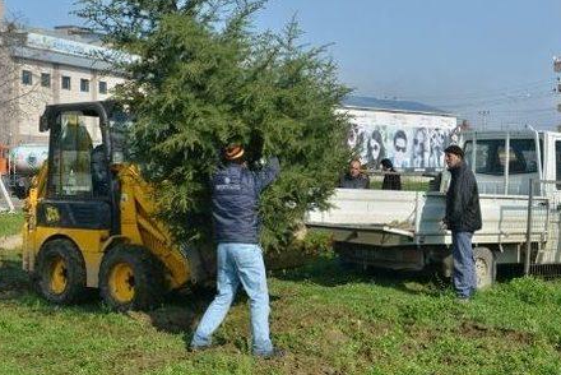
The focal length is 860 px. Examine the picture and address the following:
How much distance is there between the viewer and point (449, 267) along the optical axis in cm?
1048

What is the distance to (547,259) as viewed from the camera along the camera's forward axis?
11541mm

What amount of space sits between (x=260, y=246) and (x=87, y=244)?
2.80m

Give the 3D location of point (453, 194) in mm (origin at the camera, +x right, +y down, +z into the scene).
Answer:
(1965, 80, 9744)

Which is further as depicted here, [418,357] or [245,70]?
[245,70]

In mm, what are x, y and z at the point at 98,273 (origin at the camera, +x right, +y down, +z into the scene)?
(-2029, 962, 9725)

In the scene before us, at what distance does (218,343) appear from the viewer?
7729mm

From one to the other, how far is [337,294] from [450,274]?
1.60 meters

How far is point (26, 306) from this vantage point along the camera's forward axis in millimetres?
10001

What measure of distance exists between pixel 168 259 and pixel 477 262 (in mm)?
4036

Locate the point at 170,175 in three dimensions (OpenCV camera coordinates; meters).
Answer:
(-1.02, -0.11, 8.05)

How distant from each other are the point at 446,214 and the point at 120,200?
3.69 meters

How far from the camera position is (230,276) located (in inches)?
299

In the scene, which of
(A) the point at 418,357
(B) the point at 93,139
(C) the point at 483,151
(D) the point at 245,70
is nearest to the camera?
(A) the point at 418,357

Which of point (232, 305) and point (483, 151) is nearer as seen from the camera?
point (232, 305)

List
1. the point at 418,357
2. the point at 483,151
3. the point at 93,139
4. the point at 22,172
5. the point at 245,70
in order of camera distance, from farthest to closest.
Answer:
1. the point at 22,172
2. the point at 483,151
3. the point at 93,139
4. the point at 245,70
5. the point at 418,357

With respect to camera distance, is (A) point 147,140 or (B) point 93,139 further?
(B) point 93,139

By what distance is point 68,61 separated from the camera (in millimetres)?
63935

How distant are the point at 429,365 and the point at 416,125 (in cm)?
3835

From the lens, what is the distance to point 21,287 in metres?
11.7

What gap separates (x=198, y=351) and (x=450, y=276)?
410 centimetres

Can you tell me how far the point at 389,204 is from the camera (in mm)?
10713

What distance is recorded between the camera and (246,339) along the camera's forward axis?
25.2 feet
